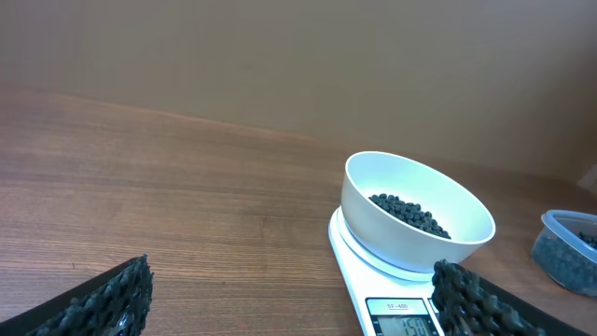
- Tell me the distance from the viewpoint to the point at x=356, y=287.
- 29.8 centimeters.
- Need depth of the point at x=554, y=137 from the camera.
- 77.3 centimeters.
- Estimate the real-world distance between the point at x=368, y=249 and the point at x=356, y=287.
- 4.0 centimeters.
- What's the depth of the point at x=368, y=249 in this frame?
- 31.4 centimeters.
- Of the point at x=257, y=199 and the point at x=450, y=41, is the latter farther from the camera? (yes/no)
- Yes.
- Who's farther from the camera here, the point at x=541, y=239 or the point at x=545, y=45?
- The point at x=545, y=45.
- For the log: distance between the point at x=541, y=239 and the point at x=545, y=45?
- 43.7 centimeters.
